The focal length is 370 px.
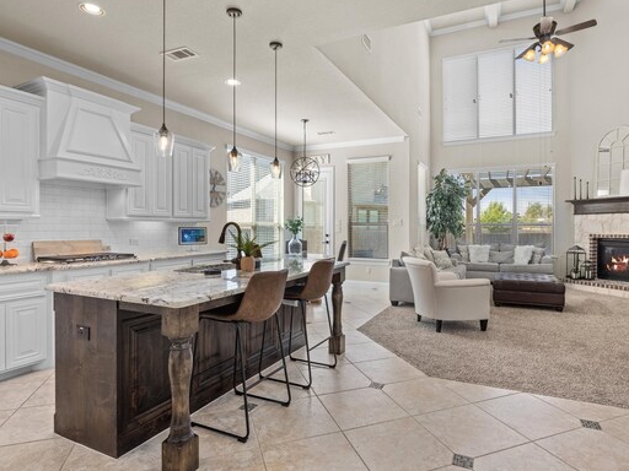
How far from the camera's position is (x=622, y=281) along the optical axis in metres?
7.09

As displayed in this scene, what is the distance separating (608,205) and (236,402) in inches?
322

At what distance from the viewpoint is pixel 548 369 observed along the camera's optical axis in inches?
127

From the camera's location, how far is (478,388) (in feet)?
9.54

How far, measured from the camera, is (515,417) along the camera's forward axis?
244 centimetres

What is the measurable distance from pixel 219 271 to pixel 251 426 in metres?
1.12

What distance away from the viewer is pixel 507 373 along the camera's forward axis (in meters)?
3.16

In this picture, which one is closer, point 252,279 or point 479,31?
point 252,279

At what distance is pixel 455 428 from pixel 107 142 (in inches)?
165

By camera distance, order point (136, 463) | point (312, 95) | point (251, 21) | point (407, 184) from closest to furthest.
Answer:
1. point (136, 463)
2. point (251, 21)
3. point (312, 95)
4. point (407, 184)

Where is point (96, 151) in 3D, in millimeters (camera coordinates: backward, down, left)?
(-3940, -868, 2228)

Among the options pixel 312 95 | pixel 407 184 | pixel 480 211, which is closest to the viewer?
pixel 312 95

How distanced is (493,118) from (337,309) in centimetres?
809

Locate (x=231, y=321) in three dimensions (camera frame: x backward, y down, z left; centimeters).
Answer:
(-232, 53, 50)

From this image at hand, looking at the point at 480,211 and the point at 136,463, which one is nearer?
the point at 136,463

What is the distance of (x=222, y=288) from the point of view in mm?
2126

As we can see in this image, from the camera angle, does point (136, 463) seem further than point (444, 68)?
No

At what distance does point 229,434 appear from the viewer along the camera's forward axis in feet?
7.58

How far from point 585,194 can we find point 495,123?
2743 millimetres

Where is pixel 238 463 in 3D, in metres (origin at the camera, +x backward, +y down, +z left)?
(-2.06, 1.22, 0.40)

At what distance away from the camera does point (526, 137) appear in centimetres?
882

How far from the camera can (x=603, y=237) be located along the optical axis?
292 inches

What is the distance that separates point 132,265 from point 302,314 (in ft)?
6.48
